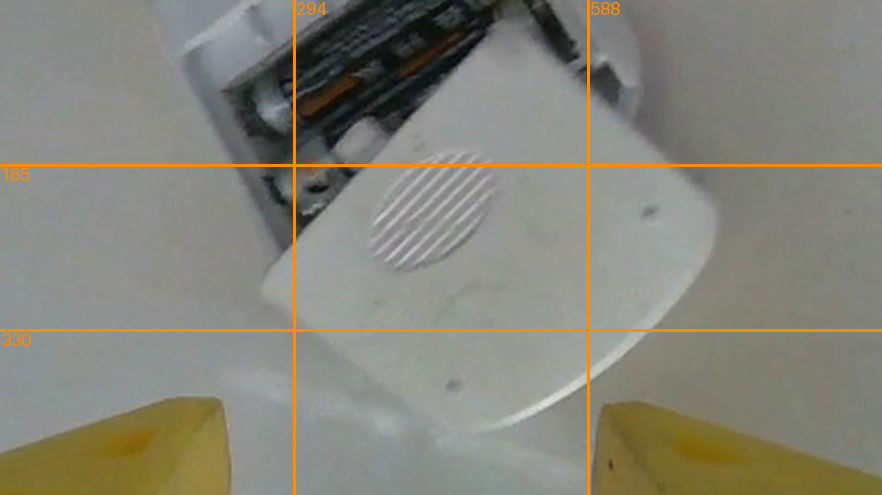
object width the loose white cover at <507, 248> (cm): 4.4
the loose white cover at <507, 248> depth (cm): 10.6
